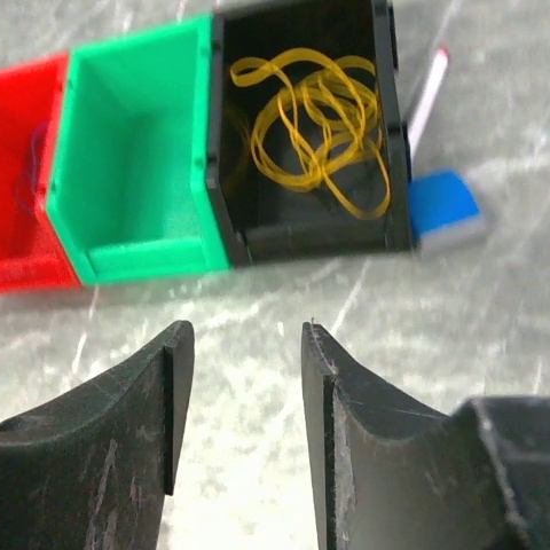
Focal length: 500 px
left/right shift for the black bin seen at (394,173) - Right 7.9 cm
